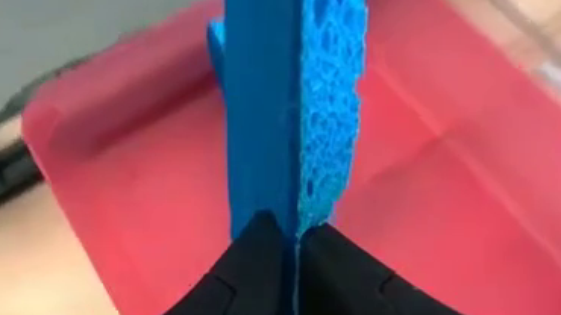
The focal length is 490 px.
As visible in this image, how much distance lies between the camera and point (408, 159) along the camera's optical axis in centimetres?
26.6

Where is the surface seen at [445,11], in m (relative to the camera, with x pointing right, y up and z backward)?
(0.074, 0.067, -0.228)

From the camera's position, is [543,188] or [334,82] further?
[543,188]

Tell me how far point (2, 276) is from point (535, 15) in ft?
1.087

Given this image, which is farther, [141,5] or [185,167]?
[141,5]

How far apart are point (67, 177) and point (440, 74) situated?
0.202 metres

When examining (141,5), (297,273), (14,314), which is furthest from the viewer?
(141,5)

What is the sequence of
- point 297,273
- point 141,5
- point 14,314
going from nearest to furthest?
point 297,273
point 14,314
point 141,5

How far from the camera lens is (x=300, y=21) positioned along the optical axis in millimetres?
88

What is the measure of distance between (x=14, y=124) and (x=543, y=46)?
1.006 feet

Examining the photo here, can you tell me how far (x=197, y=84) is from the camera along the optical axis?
0.869ft

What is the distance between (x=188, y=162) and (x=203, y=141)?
15 millimetres

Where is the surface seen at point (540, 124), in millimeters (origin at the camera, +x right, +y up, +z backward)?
(114, 14, -224)

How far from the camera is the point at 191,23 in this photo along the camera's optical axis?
0.220 m

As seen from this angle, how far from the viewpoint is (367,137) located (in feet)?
0.888

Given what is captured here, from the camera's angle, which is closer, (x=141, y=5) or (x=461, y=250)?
(x=461, y=250)

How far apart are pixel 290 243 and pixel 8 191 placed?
21.2 cm

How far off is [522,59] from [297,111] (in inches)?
9.60

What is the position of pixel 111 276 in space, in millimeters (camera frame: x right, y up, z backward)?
(-84, -59, -239)

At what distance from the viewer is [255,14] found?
10.0 cm

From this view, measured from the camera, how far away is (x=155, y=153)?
0.265 m

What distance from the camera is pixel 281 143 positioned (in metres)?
0.094

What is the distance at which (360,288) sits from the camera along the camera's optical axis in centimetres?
7.1
